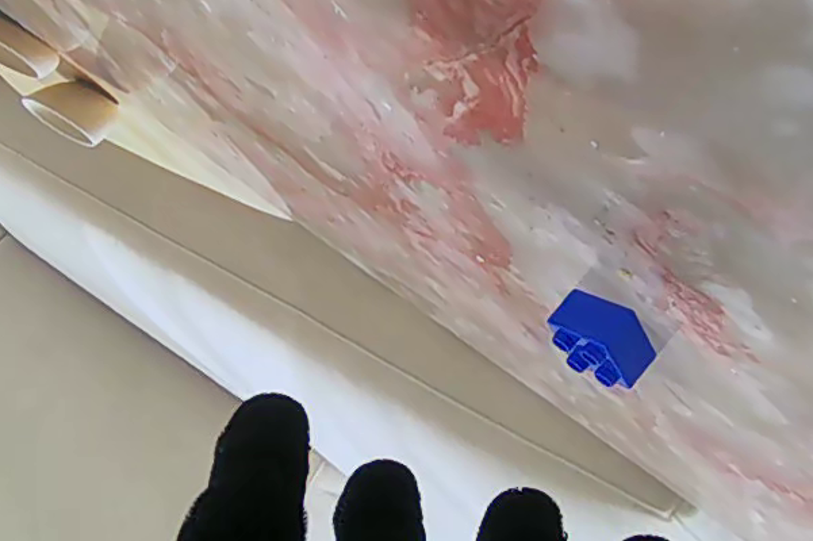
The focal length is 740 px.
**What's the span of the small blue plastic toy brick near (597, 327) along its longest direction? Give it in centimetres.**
4.3 cm

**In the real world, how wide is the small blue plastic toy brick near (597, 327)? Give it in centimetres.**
3.1 cm

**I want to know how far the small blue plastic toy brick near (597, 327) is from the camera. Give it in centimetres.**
28.7 cm

